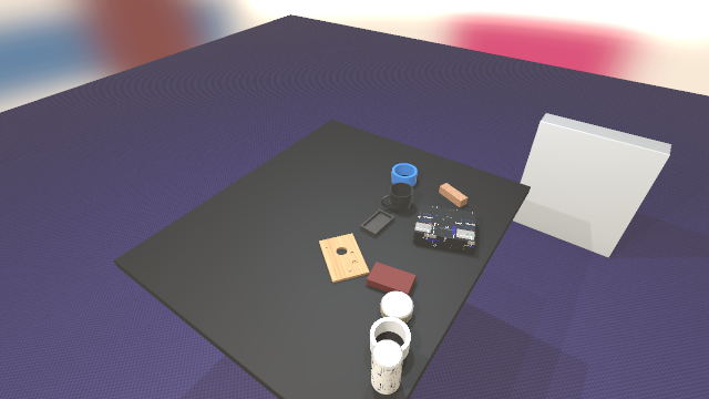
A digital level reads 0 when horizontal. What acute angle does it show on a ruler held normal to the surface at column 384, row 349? 90 degrees
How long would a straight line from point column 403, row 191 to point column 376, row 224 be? 0.174 metres
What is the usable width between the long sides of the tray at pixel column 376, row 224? 0.052 metres
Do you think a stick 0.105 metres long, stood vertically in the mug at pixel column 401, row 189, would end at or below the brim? no
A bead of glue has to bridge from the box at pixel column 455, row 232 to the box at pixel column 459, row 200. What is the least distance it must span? 0.069 metres
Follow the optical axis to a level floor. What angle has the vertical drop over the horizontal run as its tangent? 40 degrees
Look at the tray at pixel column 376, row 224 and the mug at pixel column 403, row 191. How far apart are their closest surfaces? 0.014 metres
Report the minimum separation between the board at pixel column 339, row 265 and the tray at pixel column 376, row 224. 0.037 metres
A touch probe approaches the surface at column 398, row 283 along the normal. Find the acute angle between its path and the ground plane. 89 degrees
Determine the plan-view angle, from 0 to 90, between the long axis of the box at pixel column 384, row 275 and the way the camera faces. 64 degrees
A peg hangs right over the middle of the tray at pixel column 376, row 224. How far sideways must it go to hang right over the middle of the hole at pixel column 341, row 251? 0.170 metres
